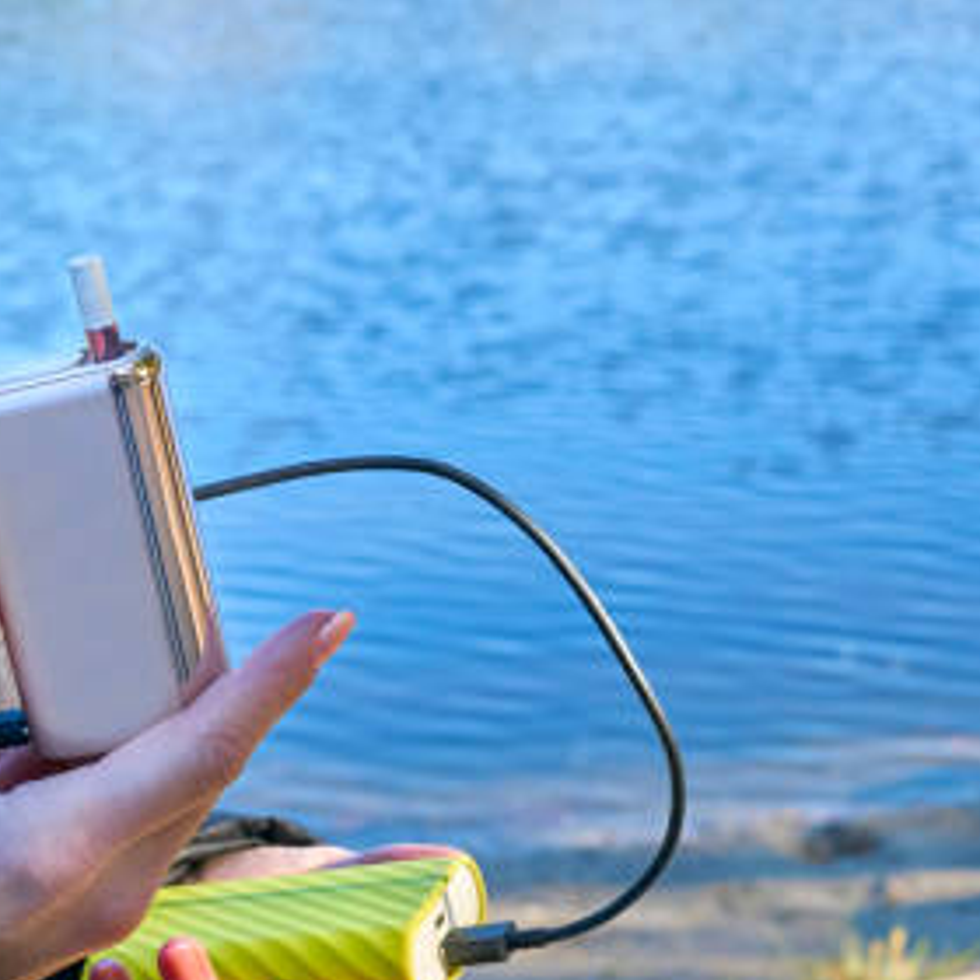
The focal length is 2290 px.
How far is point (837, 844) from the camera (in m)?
5.508
